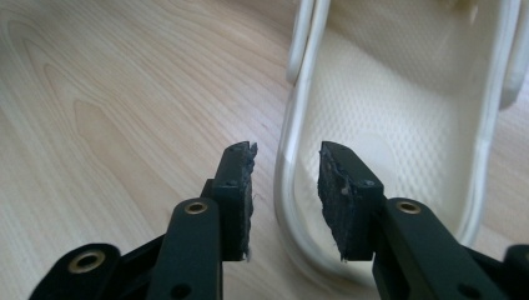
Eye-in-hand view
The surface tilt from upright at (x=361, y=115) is 90°.
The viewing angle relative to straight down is 26°.
